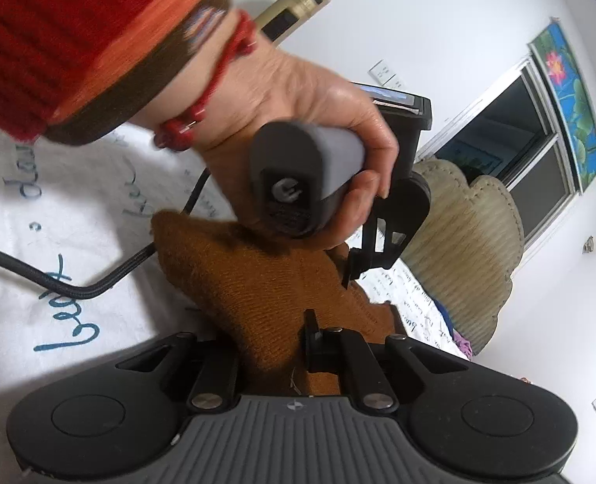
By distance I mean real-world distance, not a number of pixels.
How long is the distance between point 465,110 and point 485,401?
60.55 inches

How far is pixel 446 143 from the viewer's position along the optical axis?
4.256ft

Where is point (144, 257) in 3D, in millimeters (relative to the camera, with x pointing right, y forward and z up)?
(-74, 127, -7)

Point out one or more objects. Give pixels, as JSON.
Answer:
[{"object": "black cable", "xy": [83, 292]}]

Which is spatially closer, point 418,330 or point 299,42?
point 418,330

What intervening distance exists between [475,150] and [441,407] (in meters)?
1.696

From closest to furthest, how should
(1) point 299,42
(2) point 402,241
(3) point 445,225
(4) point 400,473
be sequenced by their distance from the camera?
(4) point 400,473 → (2) point 402,241 → (1) point 299,42 → (3) point 445,225

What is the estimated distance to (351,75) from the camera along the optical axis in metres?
1.078

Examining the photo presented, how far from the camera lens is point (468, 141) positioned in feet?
4.290

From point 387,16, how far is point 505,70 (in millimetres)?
724

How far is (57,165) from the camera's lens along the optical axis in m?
0.111

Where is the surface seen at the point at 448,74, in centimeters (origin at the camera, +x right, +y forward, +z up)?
(71.5, 107.7, 79.6)

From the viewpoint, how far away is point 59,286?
0.078 m

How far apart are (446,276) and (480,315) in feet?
1.945

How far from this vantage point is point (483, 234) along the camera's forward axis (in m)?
1.433

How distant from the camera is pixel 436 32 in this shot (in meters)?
0.969

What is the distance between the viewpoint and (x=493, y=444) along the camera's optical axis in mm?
36

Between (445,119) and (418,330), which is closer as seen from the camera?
(418,330)
